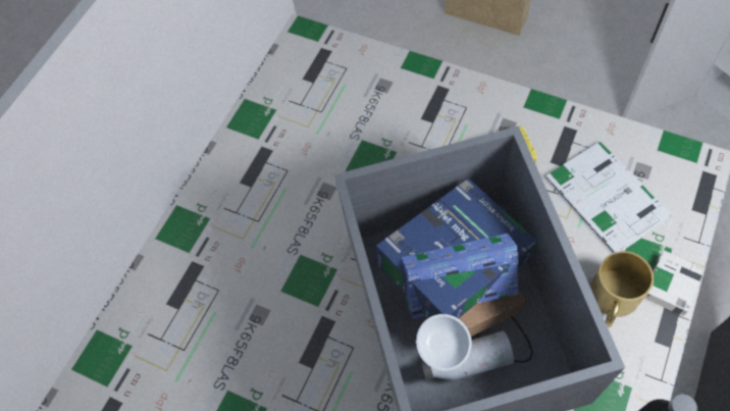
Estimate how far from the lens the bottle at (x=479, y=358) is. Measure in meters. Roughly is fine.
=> The bottle at (x=479, y=358) sits about 1.1m away.
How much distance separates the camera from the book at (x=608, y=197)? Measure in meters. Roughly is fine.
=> The book at (x=608, y=197) sits about 1.3m away.
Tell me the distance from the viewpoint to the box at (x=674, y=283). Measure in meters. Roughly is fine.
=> Somewhere near 1.2m.
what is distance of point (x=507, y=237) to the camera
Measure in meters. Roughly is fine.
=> 1.1m from the camera.
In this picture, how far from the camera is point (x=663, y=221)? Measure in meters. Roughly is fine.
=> The depth is 1.3m.
